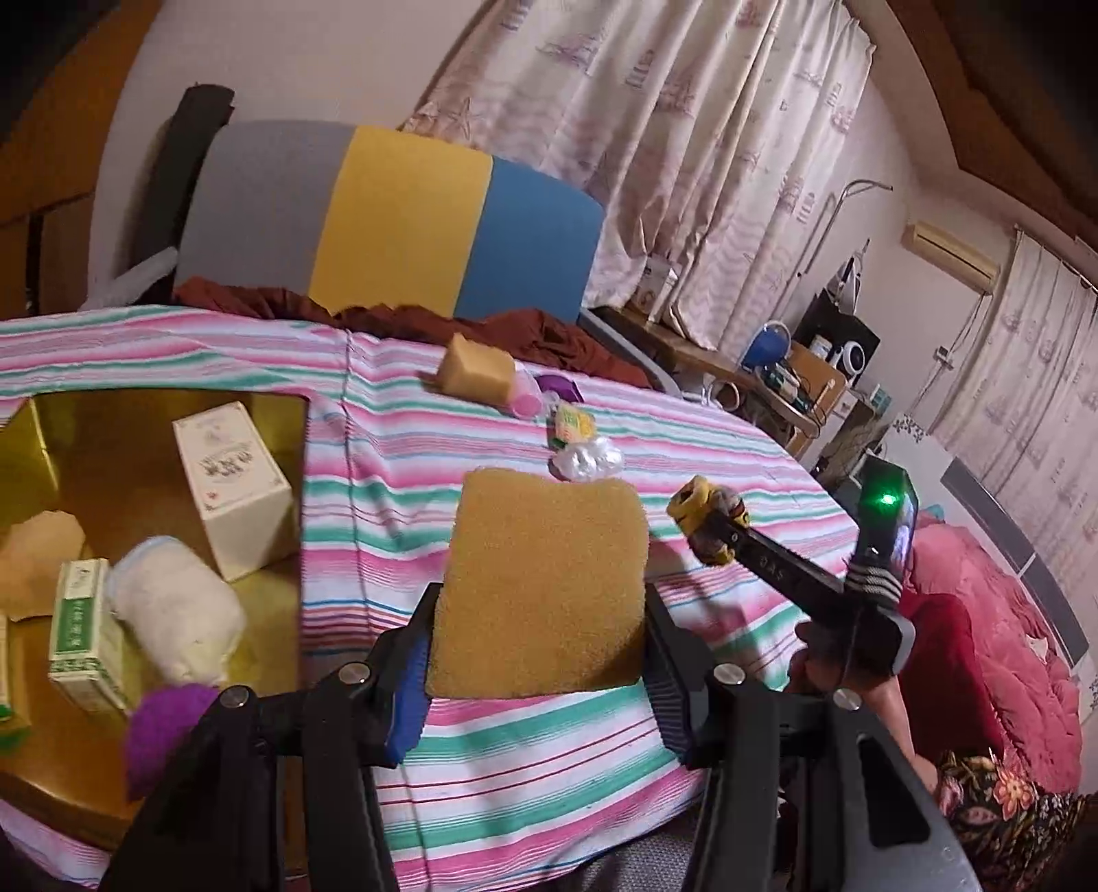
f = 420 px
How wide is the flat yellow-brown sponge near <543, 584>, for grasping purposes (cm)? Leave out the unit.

5.4

